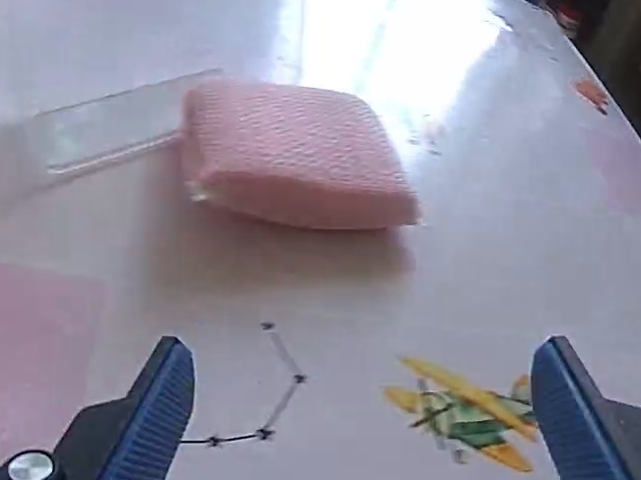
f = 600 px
(1) Determine the physical width of the pink sponge. Report lengths in cm. A rough figure will do. Number only.
Solution: 10
(2) Tell me the distance from the viewpoint to the pink sponge. Report lengths in cm. A rough figure will do. Number only.
Solution: 25
